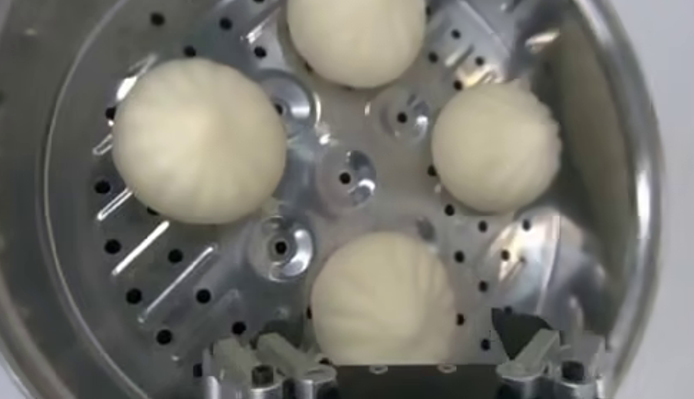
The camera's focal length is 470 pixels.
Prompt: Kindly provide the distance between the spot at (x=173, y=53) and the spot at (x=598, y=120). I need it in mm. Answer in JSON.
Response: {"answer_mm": 225}

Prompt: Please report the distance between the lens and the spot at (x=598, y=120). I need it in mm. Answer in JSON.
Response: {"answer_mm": 245}

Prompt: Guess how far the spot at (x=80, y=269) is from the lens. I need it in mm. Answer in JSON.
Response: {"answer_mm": 214}

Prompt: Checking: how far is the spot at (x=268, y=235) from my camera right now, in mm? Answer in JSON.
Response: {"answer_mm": 243}

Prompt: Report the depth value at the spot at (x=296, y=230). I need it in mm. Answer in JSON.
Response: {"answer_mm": 246}

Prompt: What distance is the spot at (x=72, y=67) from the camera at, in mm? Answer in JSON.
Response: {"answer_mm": 224}

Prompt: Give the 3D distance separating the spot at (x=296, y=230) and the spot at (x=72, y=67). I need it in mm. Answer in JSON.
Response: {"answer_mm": 127}

